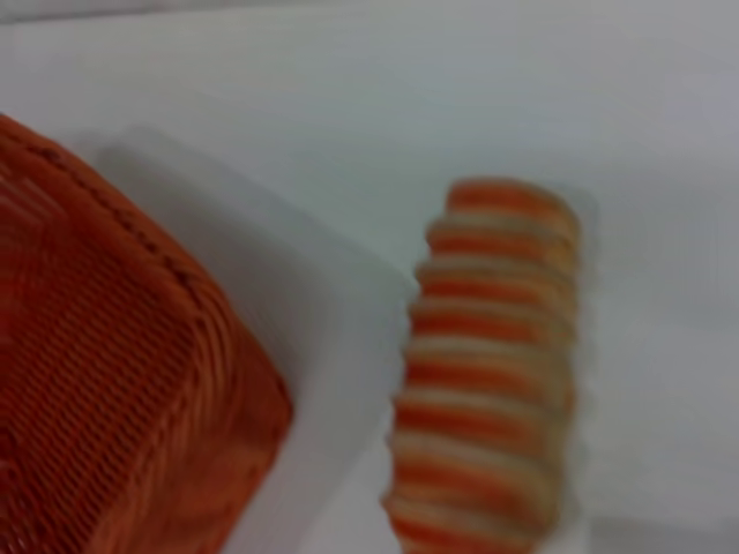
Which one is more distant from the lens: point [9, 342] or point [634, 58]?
point [9, 342]
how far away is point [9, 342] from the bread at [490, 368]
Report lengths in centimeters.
32.5
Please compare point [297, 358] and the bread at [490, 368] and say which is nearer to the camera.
bread at [490, 368]
